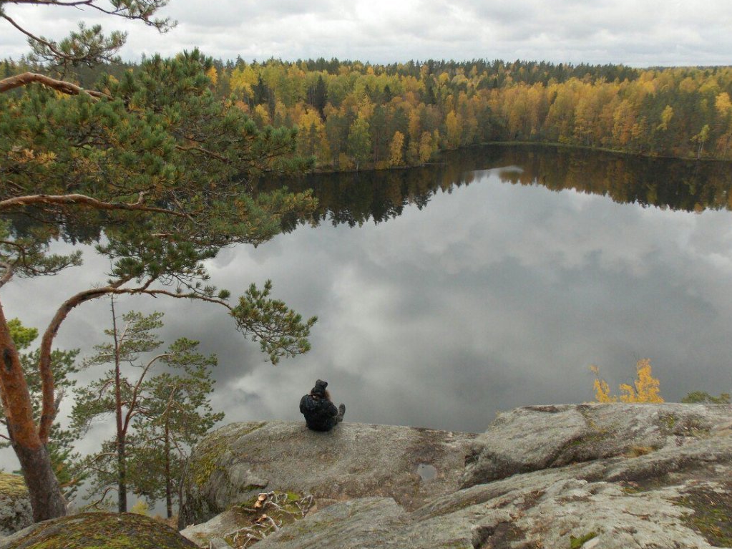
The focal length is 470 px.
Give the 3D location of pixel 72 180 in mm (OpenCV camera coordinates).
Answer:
(-4719, -1512, 7642)

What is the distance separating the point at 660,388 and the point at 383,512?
86.3 feet

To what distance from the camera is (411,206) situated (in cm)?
6749

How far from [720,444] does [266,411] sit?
23011mm

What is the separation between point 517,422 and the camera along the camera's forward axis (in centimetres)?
985

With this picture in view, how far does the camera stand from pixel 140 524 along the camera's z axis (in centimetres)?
614

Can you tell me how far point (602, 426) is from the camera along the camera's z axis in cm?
807

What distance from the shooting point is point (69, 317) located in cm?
3547

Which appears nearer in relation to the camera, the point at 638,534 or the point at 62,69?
the point at 638,534

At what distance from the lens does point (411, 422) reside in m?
24.5

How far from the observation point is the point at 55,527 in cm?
621

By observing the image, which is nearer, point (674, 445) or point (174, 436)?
point (674, 445)

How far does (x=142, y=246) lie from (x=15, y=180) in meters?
2.07

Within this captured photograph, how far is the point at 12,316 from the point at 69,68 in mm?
32013

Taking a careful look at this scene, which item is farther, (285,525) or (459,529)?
(285,525)

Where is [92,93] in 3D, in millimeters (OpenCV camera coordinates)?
(-4544, -3002, 7940)

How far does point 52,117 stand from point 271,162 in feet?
11.6

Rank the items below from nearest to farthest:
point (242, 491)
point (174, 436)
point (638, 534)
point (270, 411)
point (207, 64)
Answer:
point (638, 534), point (207, 64), point (242, 491), point (174, 436), point (270, 411)

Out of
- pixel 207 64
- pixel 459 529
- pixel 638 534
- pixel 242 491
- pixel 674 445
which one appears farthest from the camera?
pixel 242 491

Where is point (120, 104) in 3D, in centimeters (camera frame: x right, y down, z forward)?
(-344, -238, 670)

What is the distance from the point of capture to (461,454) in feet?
39.9

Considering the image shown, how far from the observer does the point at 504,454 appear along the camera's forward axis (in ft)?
27.3

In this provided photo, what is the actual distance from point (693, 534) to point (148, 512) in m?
23.0
